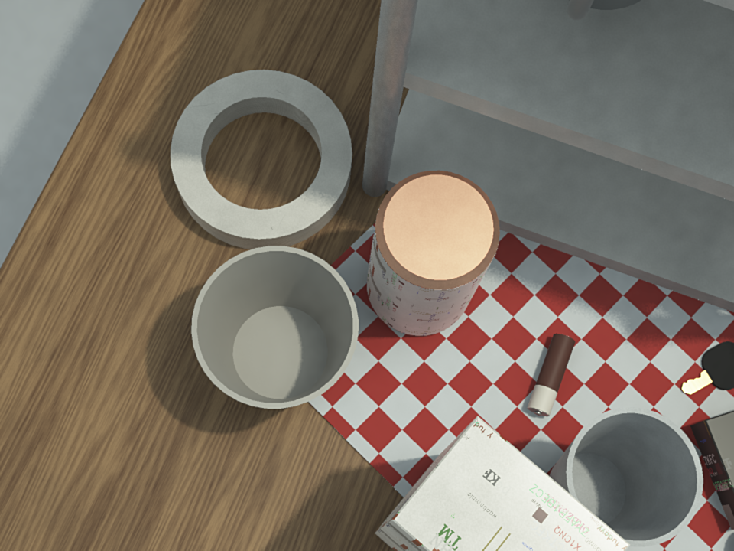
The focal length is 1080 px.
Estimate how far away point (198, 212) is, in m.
0.667
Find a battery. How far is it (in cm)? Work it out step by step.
Position in the image: (551, 375)
Endpoints: (537, 414), (565, 335)
Size in the image = √((565 - 537)² + (414 - 335)²) = 84 px
Real size ≈ 5.2 cm
Distance from the camera = focal length · real size / size in the image = 1080 · 5.2 / 84 = 66.9 cm
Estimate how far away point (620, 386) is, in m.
0.670
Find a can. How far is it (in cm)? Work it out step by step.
Position in the image: (430, 251)
Endpoints: (375, 224), (480, 280)
Size in the image = √((480 - 375)² + (280 - 224)²) = 119 px
Real size ≈ 6.3 cm
Distance from the camera = focal length · real size / size in the image = 1080 · 6.3 / 119 = 57.2 cm
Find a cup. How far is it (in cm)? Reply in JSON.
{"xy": [634, 474], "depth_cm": 63.5}
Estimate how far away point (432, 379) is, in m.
0.667
